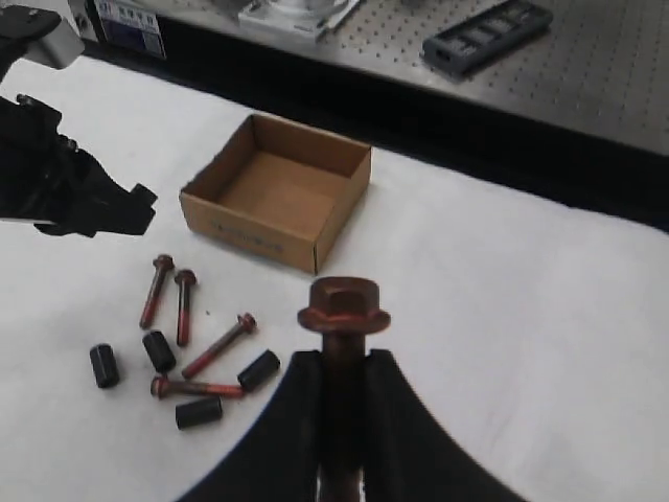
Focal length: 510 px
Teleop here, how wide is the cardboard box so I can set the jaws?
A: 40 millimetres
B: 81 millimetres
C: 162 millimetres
C
